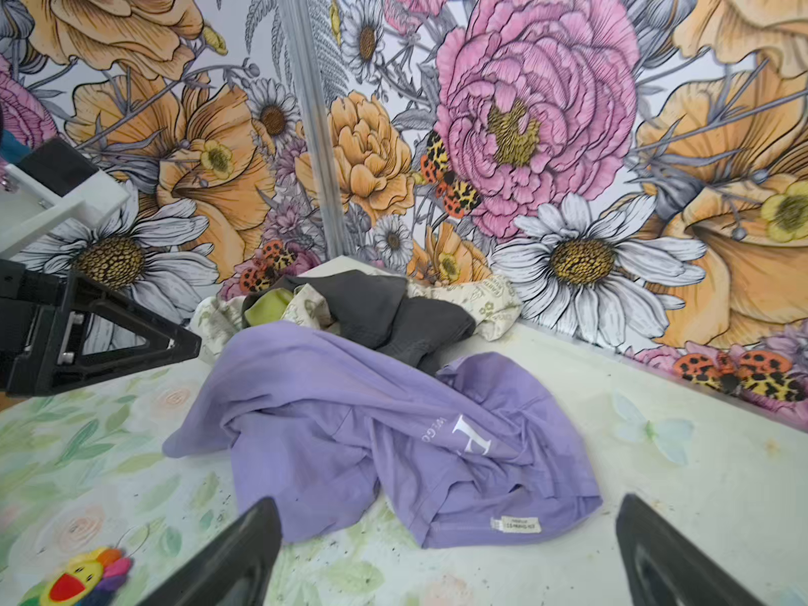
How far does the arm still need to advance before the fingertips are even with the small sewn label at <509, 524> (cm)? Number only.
17.0
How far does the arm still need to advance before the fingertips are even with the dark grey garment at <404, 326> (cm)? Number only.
40.0
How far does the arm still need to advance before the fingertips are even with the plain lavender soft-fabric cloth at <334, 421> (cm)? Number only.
20.7
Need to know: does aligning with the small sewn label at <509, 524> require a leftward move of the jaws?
No
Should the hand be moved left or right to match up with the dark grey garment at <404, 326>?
left
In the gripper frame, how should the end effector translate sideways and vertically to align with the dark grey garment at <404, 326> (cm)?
6.0 to the left; 15.6 down
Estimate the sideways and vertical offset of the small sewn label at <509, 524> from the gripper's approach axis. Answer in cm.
6.9 to the right; 25.9 down
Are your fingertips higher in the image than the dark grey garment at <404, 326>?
No
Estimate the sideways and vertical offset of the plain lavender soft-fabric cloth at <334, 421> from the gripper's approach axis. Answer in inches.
4.5 to the left; 6.2 down
